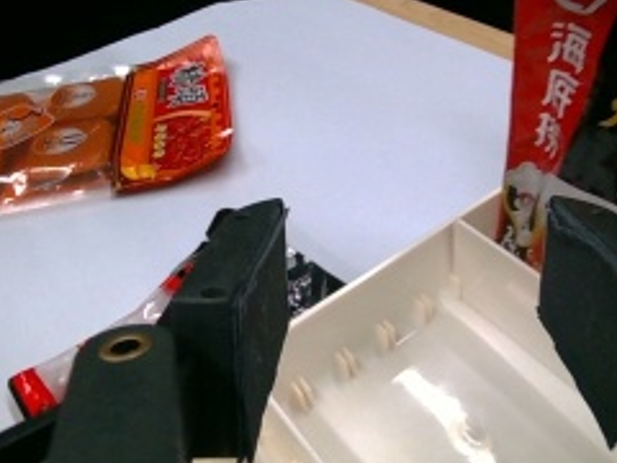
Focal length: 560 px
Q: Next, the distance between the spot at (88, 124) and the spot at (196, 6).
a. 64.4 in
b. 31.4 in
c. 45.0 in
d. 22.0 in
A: c.
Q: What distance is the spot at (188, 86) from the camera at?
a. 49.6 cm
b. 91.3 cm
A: a.
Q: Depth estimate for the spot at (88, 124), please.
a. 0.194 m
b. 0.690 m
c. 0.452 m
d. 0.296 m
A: c.
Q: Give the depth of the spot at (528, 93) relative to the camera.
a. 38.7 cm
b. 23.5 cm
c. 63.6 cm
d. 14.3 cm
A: b.
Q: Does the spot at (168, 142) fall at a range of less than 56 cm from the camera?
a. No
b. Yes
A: b.
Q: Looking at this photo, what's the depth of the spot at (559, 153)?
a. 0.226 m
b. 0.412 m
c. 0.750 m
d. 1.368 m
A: a.
